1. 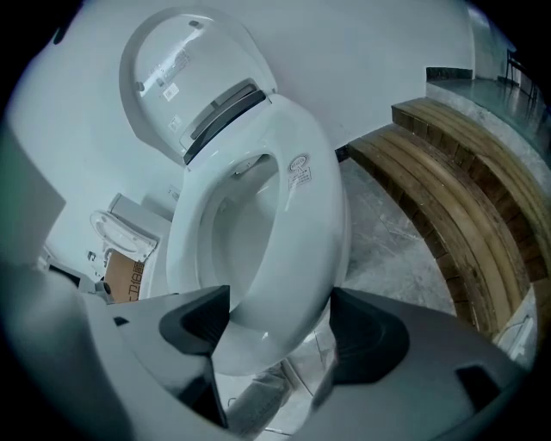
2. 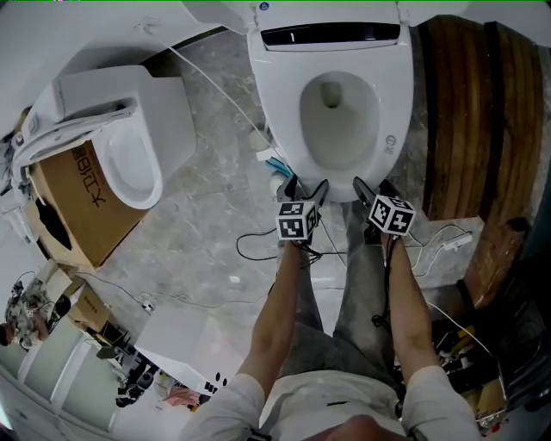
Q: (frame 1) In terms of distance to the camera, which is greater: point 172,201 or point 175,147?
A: point 172,201
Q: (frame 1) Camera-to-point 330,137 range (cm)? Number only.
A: 54.9
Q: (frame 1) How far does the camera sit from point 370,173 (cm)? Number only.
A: 51.7
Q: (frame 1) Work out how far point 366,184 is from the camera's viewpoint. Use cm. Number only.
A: 52.4
